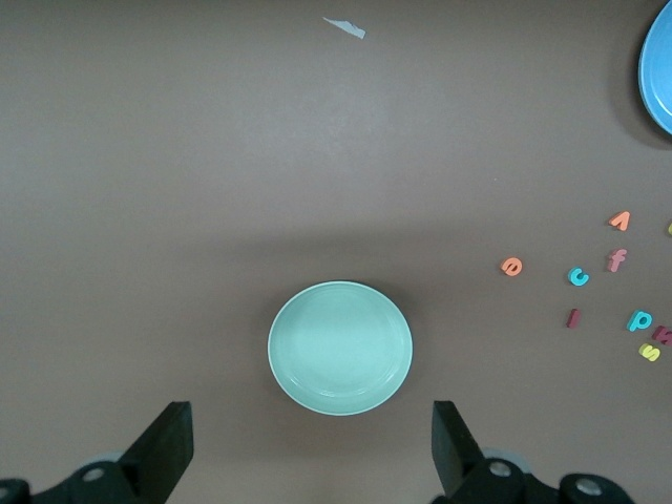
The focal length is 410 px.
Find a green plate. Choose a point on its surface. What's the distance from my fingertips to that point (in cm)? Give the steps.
Where the fingertips would meet: at (313, 410), depth: about 16.4 cm
Green plate: at (339, 338), depth: about 57.3 cm
Forward = object depth - fingertip depth = 57.3 - 16.4 = 40.9 cm
Right of the fingertips: about 1.1 cm
Down from the fingertips: about 5.3 cm
Total distance = sqrt(forward^2 + right^2 + down^2) = sqrt(40.9^2 + 1.1^2 + 5.3^2) = 41.3 cm
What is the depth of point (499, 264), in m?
0.556
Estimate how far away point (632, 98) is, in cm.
51.4
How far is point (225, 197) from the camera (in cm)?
53.7
